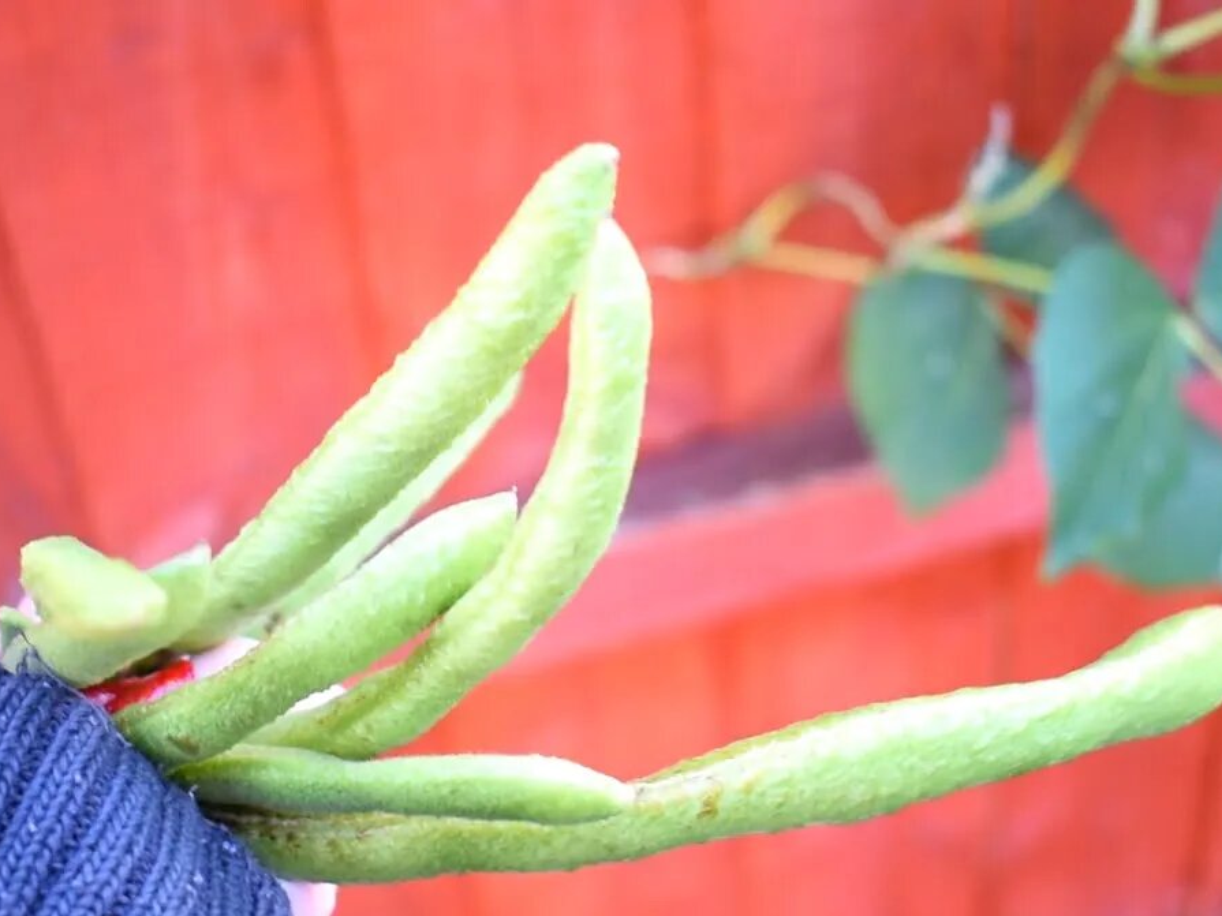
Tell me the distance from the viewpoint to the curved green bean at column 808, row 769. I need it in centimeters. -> 31.8 cm
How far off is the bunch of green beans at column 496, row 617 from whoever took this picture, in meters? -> 0.319 m
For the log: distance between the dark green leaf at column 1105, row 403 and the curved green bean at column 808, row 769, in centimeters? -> 23.3 cm
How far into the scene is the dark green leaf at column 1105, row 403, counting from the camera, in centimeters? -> 50.9 cm
